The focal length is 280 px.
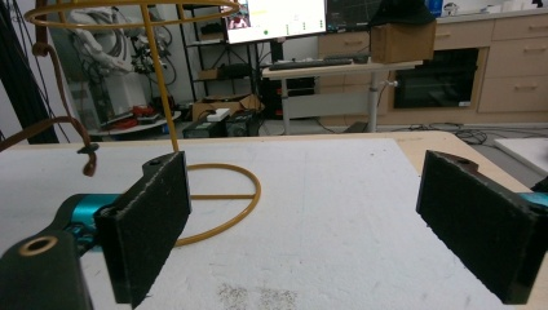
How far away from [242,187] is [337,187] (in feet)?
0.341

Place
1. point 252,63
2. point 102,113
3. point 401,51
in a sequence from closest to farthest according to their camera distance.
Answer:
point 401,51 → point 102,113 → point 252,63

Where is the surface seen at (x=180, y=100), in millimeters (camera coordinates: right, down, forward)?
(-1145, -668, 3438)

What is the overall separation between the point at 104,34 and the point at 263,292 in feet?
10.371

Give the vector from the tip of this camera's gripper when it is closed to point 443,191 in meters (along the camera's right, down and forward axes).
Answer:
(0.043, 0.005, -0.028)

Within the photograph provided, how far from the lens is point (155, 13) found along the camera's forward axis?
3.267 meters

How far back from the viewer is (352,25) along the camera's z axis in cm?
168.8

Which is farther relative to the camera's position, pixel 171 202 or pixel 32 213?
pixel 32 213

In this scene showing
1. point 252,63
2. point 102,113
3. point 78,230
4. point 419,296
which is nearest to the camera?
point 78,230

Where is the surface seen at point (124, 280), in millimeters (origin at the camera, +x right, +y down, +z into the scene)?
(-35, 30, 65)

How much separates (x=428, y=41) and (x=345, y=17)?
537 mm

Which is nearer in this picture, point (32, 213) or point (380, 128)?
point (32, 213)

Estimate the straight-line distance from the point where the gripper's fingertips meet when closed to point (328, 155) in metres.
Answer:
0.270

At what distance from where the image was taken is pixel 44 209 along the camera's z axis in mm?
305

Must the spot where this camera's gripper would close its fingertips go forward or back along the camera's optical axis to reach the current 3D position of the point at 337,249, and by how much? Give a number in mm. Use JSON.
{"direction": "forward", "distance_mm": 97}

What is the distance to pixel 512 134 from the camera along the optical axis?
217.1 cm

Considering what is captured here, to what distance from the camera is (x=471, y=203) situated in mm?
74

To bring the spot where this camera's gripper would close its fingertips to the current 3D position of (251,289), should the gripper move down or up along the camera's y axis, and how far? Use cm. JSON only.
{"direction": "down", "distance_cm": 8.1}

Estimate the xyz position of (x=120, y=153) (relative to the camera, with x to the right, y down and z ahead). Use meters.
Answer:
(-0.252, -0.002, 0.460)

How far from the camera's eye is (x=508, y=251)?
0.064 metres

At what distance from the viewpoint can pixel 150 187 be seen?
7.4cm

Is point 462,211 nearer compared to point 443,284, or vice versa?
point 462,211

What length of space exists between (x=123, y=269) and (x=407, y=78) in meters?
2.763

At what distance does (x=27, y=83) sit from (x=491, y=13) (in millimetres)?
2951

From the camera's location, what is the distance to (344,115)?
8.638 feet

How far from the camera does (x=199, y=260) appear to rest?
212 millimetres

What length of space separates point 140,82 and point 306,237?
3335 millimetres
